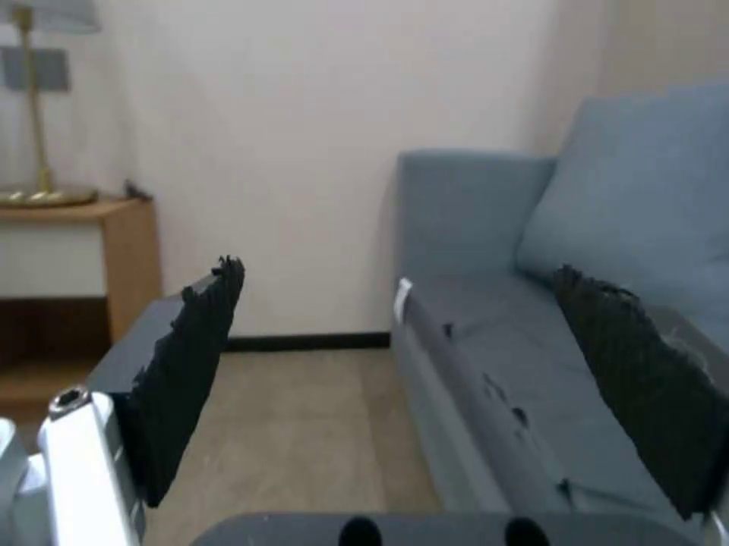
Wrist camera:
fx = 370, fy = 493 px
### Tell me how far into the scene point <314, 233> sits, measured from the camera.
approximately 1.33 m

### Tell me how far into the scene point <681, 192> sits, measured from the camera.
approximately 0.75 m

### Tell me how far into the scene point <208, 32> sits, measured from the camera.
approximately 1.18 m

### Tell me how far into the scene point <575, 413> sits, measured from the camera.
approximately 0.53 m

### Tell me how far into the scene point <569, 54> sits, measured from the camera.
approximately 1.34 m

